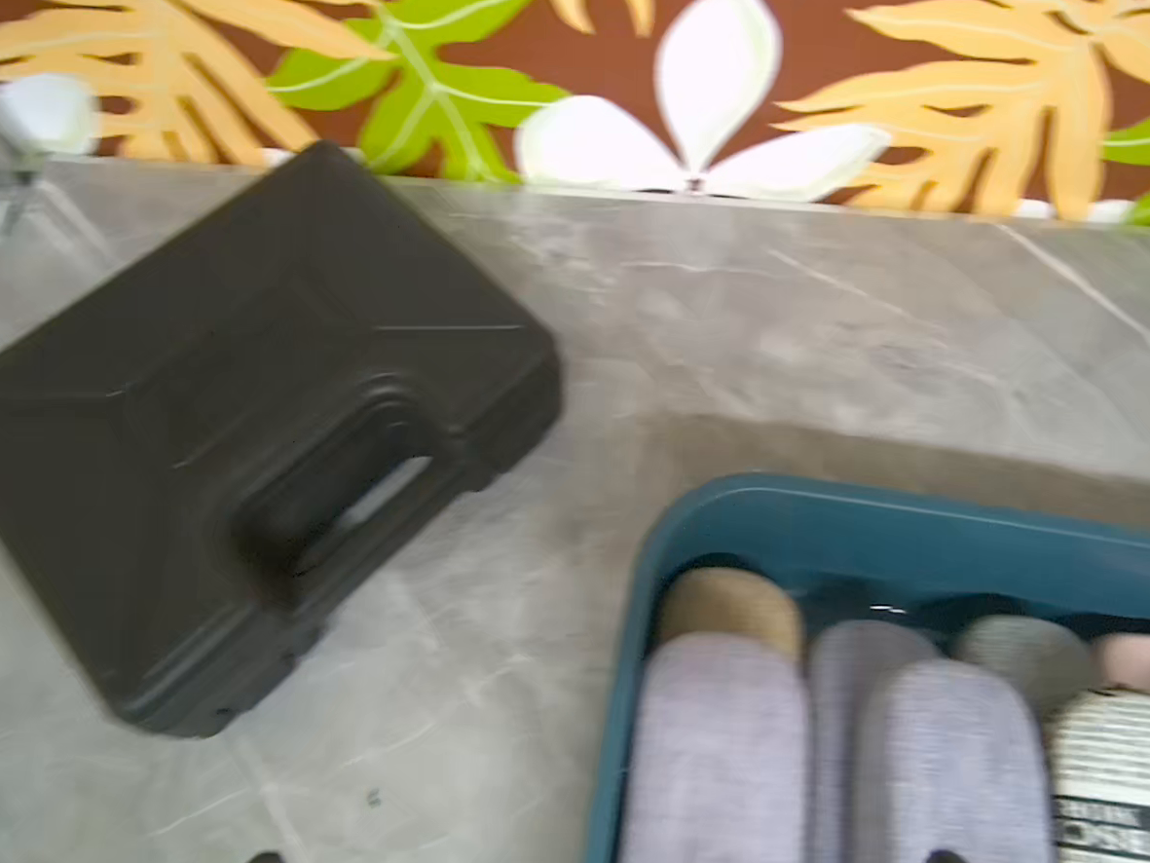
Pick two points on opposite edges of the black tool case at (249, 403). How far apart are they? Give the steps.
Real span ~ 18.3 cm
Opposite edges: (150, 253), (366, 579)
Span in the image = sqrt((366 - 150)**2 + (579 - 253)**2) = 391 px
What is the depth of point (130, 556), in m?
0.26
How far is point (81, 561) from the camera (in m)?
0.26
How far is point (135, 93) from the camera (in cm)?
41.5
